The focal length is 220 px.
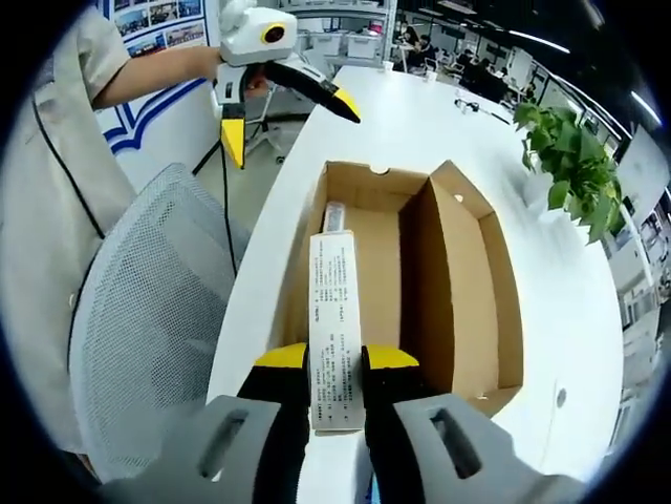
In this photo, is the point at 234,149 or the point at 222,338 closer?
the point at 234,149

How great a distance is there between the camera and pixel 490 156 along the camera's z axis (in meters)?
0.517

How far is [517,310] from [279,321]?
334mm

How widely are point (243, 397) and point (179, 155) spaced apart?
76.02 inches

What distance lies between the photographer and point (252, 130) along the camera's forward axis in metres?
1.810

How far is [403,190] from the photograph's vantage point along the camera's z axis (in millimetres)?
314

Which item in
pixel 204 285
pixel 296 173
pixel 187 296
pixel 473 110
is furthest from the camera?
pixel 473 110

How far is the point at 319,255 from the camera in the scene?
132 mm

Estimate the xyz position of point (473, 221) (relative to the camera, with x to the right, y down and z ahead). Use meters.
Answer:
(0.234, -0.047, 0.326)

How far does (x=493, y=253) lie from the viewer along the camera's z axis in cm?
30.0

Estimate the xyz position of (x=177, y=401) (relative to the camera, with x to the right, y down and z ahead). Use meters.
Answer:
(-0.206, 0.199, 0.177)

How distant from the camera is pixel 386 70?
0.975 metres

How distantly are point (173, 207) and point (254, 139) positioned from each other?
5.707 ft

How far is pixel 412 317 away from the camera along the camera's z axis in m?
0.262

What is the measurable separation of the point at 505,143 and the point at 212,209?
0.969m

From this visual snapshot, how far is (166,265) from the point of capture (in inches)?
8.29

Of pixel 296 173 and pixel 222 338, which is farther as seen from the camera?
pixel 296 173

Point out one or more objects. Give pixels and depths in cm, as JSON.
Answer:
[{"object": "open brown shoe box", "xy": [474, 284], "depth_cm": 24.0}, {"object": "long white carton", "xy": [334, 326], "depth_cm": 11.0}]
